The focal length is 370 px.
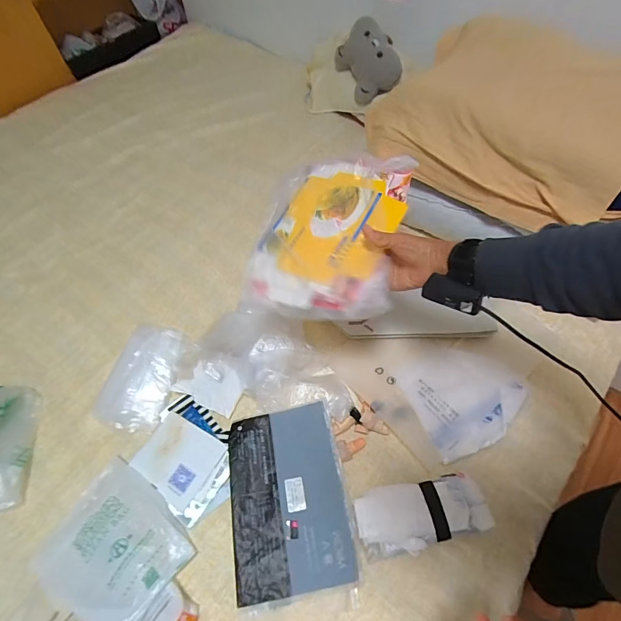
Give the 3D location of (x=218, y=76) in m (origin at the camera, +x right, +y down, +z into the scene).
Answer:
(-0.284, -0.718, 1.129)

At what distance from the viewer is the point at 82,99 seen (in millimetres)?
1075

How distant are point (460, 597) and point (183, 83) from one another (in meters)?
1.369

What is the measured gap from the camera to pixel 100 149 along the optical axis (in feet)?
3.375

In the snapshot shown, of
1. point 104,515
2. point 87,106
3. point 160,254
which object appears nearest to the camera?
point 104,515

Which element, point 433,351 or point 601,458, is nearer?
point 433,351

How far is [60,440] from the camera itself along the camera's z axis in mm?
657

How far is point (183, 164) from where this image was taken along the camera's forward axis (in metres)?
0.988

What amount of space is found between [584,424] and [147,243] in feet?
3.158

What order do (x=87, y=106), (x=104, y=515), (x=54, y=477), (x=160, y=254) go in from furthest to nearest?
(x=87, y=106) → (x=160, y=254) → (x=54, y=477) → (x=104, y=515)

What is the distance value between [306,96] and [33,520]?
1.168 m

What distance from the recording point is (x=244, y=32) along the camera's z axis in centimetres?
128.2

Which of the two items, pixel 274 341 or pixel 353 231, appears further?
pixel 274 341

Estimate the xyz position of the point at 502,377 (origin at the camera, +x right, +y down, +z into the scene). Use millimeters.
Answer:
(347, 121, 664)

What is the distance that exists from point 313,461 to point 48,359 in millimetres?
559

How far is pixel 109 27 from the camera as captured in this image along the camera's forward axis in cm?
121.2

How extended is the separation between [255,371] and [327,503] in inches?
10.08

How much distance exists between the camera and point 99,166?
1010mm

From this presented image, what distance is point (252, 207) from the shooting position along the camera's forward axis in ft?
3.038

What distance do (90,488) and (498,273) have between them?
2.249 feet

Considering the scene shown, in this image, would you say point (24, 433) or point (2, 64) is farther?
point (2, 64)

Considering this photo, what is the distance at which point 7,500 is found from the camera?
59.1 centimetres

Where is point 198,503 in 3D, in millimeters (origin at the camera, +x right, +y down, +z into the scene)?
(-184, 317, 603)
